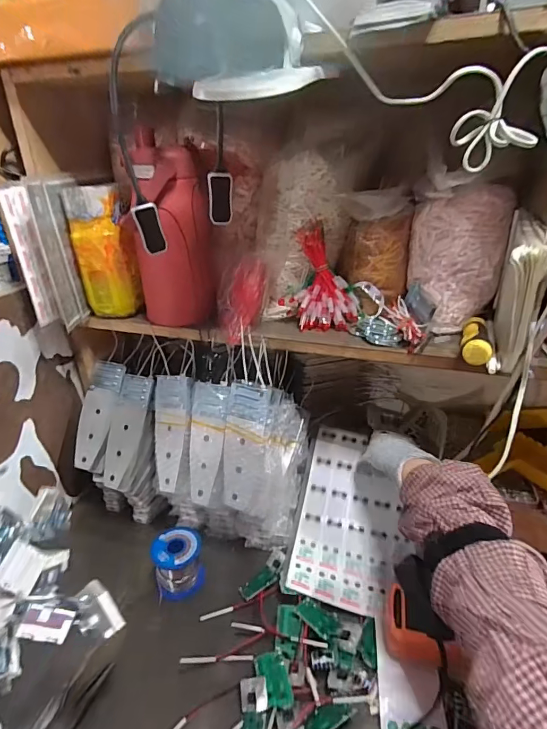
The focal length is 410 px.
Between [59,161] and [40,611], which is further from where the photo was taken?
[59,161]

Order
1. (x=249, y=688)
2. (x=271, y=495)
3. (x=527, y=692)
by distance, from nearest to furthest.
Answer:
1. (x=527, y=692)
2. (x=249, y=688)
3. (x=271, y=495)

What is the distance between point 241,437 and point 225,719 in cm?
28.0

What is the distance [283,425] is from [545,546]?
333 mm

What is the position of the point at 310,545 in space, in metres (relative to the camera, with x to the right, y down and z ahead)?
(0.052, 0.249, 0.567)

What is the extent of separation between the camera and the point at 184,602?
51.6 centimetres

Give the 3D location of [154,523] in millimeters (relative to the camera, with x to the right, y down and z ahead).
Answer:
(-187, 250, 648)

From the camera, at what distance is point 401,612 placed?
434 mm

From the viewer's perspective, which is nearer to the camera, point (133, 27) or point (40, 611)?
point (40, 611)

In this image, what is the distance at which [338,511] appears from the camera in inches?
23.77

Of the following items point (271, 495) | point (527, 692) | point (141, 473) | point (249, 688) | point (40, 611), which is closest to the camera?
point (527, 692)

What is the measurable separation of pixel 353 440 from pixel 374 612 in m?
0.229

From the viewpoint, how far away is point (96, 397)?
625 millimetres

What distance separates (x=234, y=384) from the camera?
51.9 centimetres

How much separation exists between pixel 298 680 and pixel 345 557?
0.160 metres

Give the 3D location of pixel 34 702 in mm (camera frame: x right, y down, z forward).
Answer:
(-245, 347, 422)

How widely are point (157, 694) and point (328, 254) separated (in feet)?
1.773

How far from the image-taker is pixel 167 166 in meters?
0.457

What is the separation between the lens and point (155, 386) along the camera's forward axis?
58.9 centimetres

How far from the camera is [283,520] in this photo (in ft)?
1.858

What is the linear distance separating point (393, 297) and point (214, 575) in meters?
0.436

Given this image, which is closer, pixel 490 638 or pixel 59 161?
pixel 490 638

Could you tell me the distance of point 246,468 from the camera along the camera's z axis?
0.514 meters
